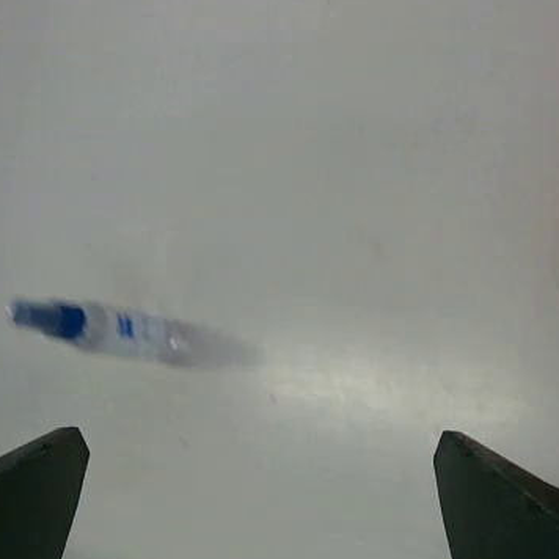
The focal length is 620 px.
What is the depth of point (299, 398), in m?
0.39
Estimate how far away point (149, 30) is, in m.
0.49
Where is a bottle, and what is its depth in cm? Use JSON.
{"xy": [90, 325], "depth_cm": 36.5}
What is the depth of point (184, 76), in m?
0.47
